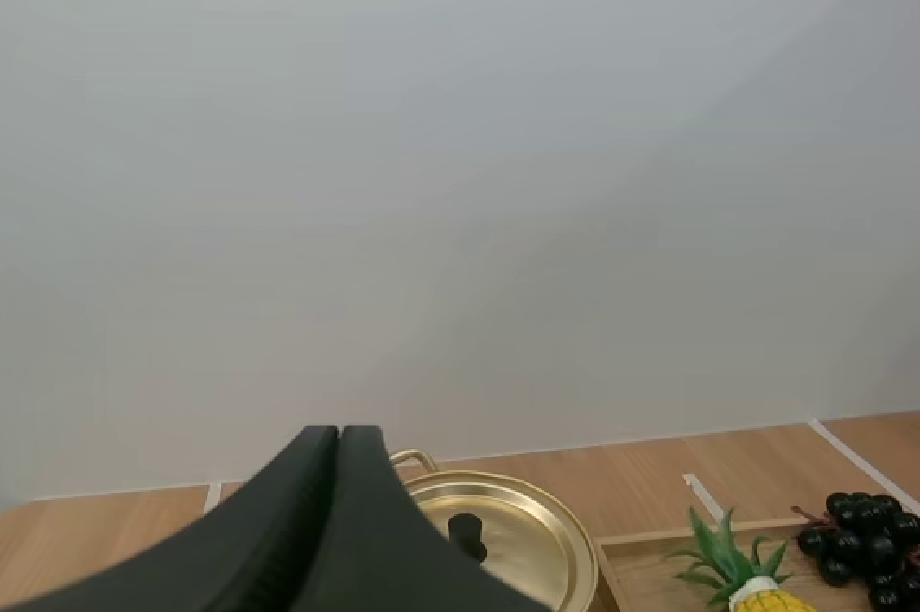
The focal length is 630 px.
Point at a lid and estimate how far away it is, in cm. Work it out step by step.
Pixel: (534, 544)
Endpoints: (413, 451), (594, 590)
Apparent size = sqrt((594 - 413)^2 + (590 - 451)^2) = 228 px
Real size: about 16.9 cm
Distance from the camera = focal length * real size / apparent size = 630 * 16.9 / 228 = 46.7 cm
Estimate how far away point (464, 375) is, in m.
0.60
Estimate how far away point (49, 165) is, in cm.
49.0
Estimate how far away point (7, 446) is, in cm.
58.4
